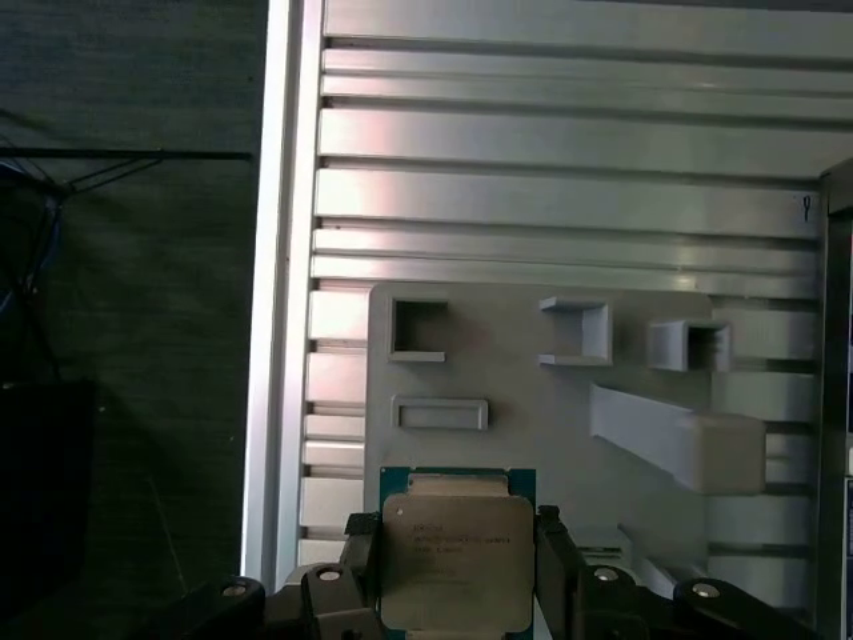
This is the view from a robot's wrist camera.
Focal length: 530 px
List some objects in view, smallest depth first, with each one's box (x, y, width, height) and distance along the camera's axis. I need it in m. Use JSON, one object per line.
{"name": "gray plastic block", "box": [590, 385, 176, 110], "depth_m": 0.193}
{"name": "gray rectangular plastic frame", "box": [388, 297, 60, 66], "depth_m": 0.294}
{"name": "gray plastic block", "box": [568, 523, 64, 48], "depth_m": 0.310}
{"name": "gray plastic block", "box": [538, 296, 75, 71], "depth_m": 0.318}
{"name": "gray plastic block", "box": [648, 319, 84, 53], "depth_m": 0.321}
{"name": "gray plastic block", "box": [392, 396, 96, 35], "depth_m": 0.324}
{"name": "gray flat board", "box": [364, 283, 348, 276], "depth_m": 0.333}

